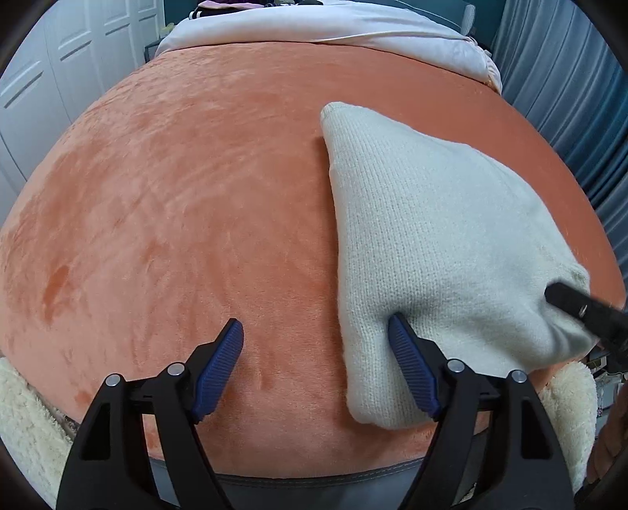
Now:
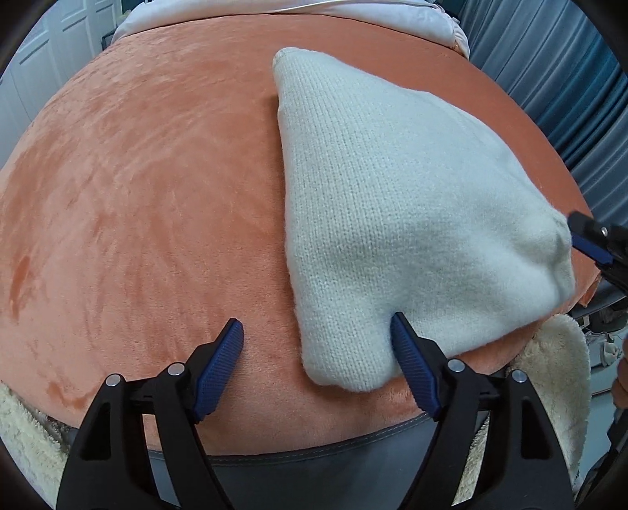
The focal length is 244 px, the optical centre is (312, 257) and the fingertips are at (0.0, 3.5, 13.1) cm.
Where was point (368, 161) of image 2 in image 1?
[412, 227]
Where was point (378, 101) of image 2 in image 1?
[421, 165]
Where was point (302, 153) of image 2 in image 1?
[354, 215]
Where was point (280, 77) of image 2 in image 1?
[330, 133]
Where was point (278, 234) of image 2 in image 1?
[330, 286]
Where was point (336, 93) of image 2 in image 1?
[384, 157]
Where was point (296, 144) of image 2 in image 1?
[349, 206]
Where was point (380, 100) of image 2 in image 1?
[423, 164]
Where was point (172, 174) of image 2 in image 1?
[227, 214]
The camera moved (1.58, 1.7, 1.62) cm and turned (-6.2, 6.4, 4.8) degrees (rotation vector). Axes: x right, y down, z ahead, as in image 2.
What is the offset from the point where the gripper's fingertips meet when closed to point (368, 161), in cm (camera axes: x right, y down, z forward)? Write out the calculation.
Same point in image 1: (412, 227)
Lens distortion: too large to triangulate
Depth ≈ 11.9 cm
Right of the camera ≈ 2.9 cm
Down from the camera ≈ -5.0 cm
From the fingertips = (right, down, depth) − fingertips = (2.9, -5.0, 11.9) − (0.0, 3.5, 13.1) = (2.9, -8.5, -1.2) cm
Between the fingers? no
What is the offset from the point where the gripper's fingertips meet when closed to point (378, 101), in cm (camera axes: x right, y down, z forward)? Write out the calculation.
Same point in image 1: (421, 165)
Lens distortion: too large to triangulate
Depth ≈ 13.6 cm
Right of the camera ≈ 4.4 cm
Down from the camera ≈ -10.6 cm
From the fingertips = (right, down, depth) − fingertips = (4.4, -10.6, 13.6) − (0.0, 3.5, 13.1) = (4.4, -14.1, 0.5) cm
Between the fingers? no
